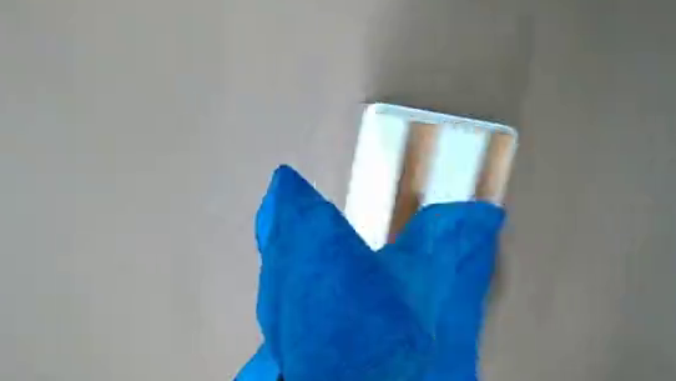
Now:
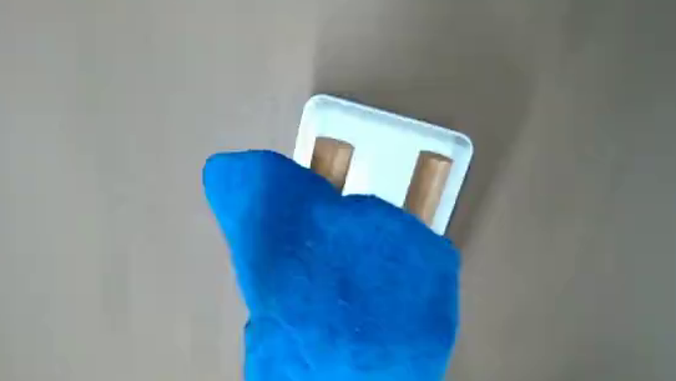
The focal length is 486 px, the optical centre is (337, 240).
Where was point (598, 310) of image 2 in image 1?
[660, 283]
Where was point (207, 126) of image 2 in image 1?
[278, 144]
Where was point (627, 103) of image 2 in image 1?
[669, 84]
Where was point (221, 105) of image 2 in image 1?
[290, 123]
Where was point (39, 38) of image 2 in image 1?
[121, 79]
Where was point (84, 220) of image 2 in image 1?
[162, 243]
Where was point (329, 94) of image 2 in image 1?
[391, 103]
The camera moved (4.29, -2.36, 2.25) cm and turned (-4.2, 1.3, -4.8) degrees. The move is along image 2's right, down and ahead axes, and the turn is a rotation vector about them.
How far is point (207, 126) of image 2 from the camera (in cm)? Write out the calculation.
Match in image 1: (278, 144)
Lens distortion: small
Without the rotation = (278, 144) rotated by (4.2, -1.3, 4.8) degrees = (276, 101)
Shift in x = 276 - 207 = 69 px
Pixels from centre = 276 - 337 = -61 px
Depth = (focal length · move right - pixels from centre · move ahead) / shift = (486 · 4.29 - (-61) · 2.25) / 69 = (2084.94 - (-137.25)) / 69 = 2222.19 / 69 = 32.2 cm
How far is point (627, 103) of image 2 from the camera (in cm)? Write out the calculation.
Match in image 1: (669, 84)
Lens distortion: small
Without the rotation = (669, 84) rotated by (4.2, -1.3, 4.8) degrees = (674, 75)
Shift in x = 674 - 627 = 47 px
Pixels from centre = 674 - 337 = 337 px
Depth = (focal length · move right - pixels from centre · move ahead) / shift = (486 · 4.29 - 337 · 2.25) / 47 = (2084.94 - 758.25) / 47 = 1326.69 / 47 = 28.2 cm
